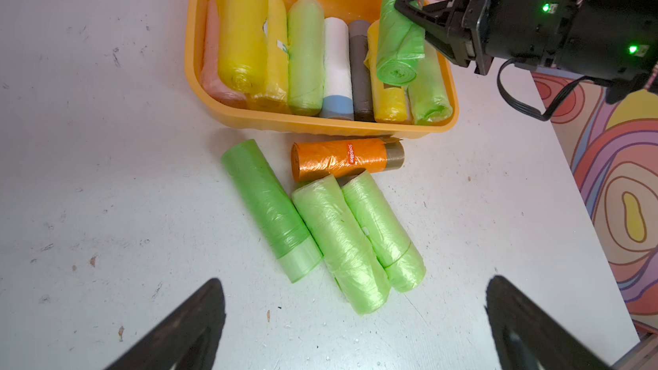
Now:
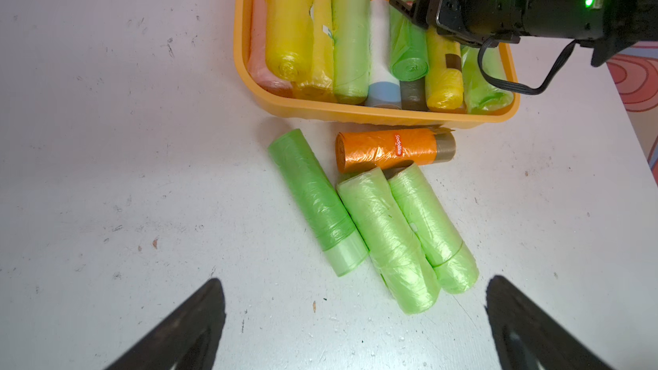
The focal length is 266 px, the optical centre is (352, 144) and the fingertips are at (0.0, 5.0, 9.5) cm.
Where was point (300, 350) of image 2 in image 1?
[254, 361]
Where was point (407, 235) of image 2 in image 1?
[359, 238]
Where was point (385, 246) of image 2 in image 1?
[338, 250]
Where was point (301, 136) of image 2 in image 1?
[255, 147]
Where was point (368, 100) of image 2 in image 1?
[322, 112]
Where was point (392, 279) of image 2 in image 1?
[345, 282]
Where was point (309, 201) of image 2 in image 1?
[263, 209]
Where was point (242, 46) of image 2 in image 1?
[194, 59]
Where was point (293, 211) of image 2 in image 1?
[247, 221]
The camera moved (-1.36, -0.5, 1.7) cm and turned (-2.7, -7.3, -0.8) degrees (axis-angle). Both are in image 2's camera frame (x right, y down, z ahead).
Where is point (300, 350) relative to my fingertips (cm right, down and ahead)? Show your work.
Match in image 1: (254, 361)
Lens distortion: small
Corrected for the turn = (254, 361) rotated by (2.7, 7.3, 0.8) degrees = (291, 332)
Parallax in y = 332 − 350 = -18 px
Pixels from centre = 332 − 144 = 188 px
Depth = (focal length × move down − pixels from centre × move ahead) / parallax = (266 × (-0.5) − 188 × 1.7) / (-18) = (-133 − 319.6) / (-18) = -452.6 / (-18) = 25.1 cm
Right of the camera ≈ -4.9 cm
Down from the camera ≈ 18.2 cm
From the fingertips = (right, down, depth) − fingertips = (-4.9, 18.2, 25.1) − (0.0, 5.0, 9.5) = (-4.9, 13.2, 15.6) cm
Between the fingers? no
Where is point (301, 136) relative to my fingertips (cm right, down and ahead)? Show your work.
Match in image 1: (255, 147)
Lens distortion: small
Corrected for the turn = (255, 147) rotated by (2.7, 7.3, 0.8) degrees = (292, 133)
Parallax in x = 292 − 301 = -9 px, too small to triangulate
Estimated depth ≈ 28.3 cm
Right of the camera ≈ -5.5 cm
Down from the camera ≈ -0.7 cm
From the fingertips = (right, down, depth) − fingertips = (-5.5, -0.7, 28.3) − (0.0, 5.0, 9.5) = (-5.5, -5.7, 18.8) cm
Between the fingers? no
